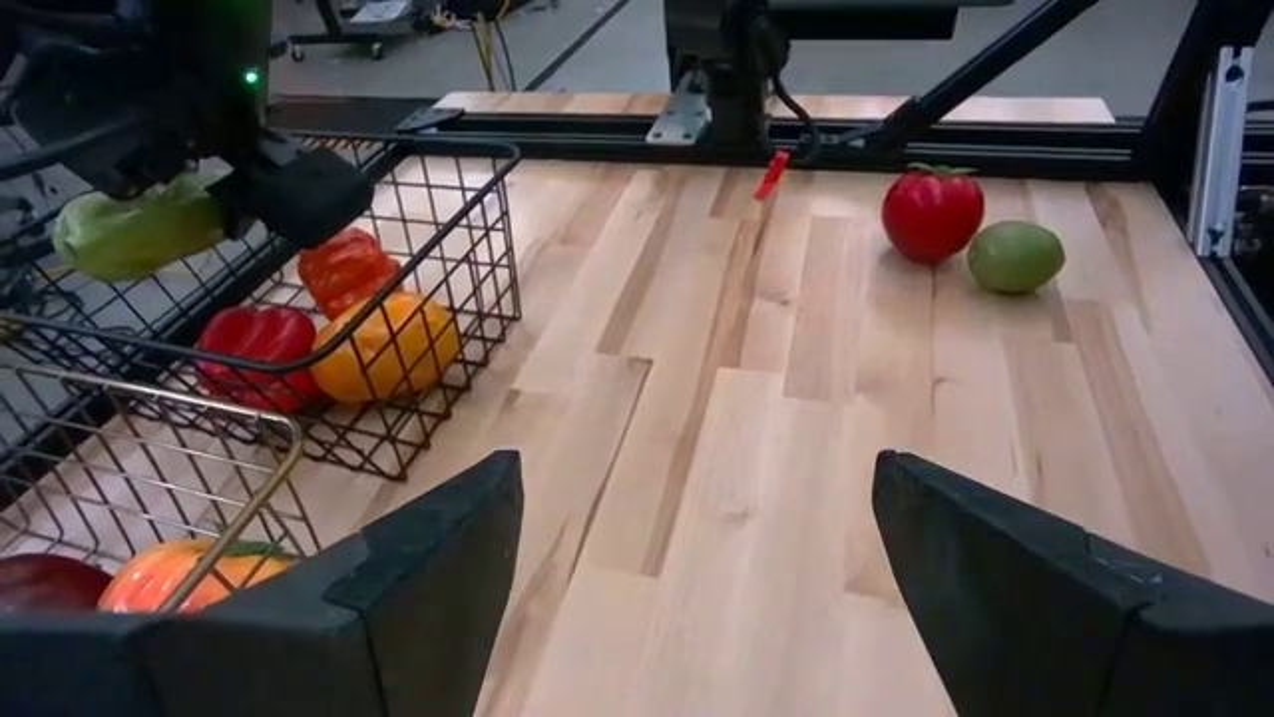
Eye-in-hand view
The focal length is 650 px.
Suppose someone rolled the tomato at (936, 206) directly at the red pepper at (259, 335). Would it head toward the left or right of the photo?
Left
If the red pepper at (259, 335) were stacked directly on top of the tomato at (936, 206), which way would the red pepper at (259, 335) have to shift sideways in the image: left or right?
Right
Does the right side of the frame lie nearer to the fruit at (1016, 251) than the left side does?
Yes
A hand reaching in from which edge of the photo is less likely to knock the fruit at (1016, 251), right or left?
Left
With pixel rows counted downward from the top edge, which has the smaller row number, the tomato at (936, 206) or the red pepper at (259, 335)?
The tomato
